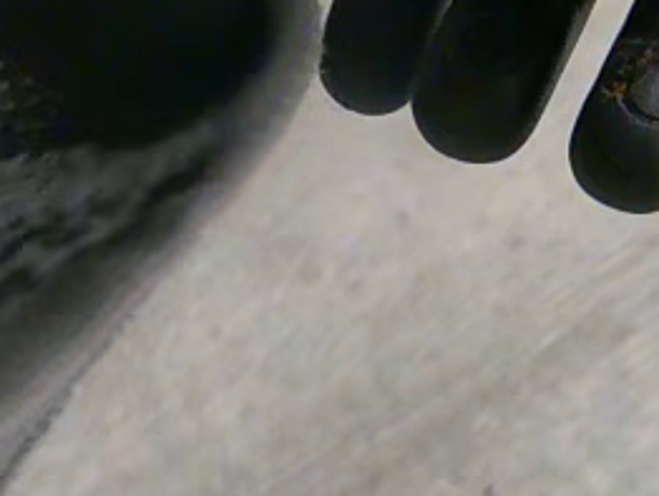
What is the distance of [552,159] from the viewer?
30.50 inches

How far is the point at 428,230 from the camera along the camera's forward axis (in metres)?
0.775

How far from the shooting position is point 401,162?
2.630ft

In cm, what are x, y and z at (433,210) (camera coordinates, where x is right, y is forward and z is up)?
(8.2, 78.0, 3.0)

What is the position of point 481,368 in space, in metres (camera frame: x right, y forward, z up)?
(0.111, 0.726, -0.087)

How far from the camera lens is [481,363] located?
728 millimetres

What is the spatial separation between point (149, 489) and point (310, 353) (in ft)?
0.506

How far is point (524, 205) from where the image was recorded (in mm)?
766

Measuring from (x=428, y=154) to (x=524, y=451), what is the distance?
246mm

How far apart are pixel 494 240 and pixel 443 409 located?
135mm

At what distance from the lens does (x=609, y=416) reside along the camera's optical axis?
0.695 metres

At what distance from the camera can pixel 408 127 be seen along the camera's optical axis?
813 millimetres

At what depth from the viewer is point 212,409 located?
2.480 feet

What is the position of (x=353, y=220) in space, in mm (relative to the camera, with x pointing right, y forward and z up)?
(19, 792, 23)

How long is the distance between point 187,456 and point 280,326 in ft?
0.390

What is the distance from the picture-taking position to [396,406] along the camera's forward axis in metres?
0.728
